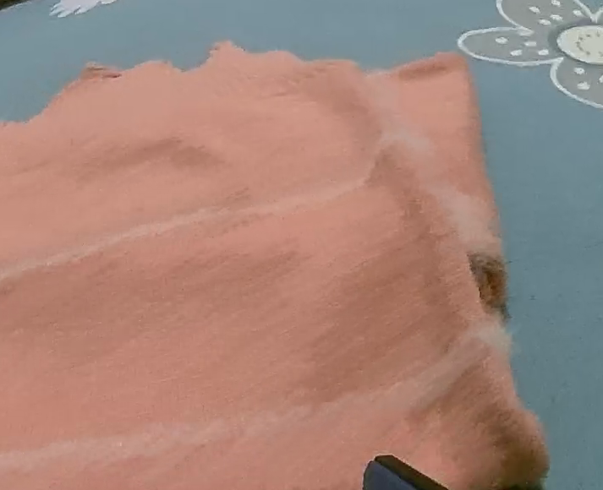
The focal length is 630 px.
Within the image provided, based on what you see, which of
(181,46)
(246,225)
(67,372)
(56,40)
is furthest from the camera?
(56,40)

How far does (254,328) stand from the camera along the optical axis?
19.2 cm

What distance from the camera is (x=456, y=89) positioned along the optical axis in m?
0.274

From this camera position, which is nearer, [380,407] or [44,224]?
[380,407]

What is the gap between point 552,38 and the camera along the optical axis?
354mm

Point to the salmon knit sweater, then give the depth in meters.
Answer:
(91,289), 0.213 meters

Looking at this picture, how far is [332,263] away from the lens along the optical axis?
0.659ft

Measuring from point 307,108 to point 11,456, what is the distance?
18.3 cm

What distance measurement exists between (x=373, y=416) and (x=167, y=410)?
0.199 ft

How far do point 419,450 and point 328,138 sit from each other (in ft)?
0.440

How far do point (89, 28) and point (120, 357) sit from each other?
0.400 metres

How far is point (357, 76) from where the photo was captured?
28.3cm

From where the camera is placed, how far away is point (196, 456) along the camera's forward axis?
6.49 inches

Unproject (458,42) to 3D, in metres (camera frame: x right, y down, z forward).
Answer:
(0.100, -0.123, 0.363)

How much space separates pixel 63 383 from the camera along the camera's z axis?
19.2 centimetres

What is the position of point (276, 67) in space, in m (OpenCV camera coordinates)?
(-0.010, -0.091, 0.312)

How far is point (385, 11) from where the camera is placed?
41.0cm

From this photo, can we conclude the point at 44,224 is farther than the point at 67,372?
Yes
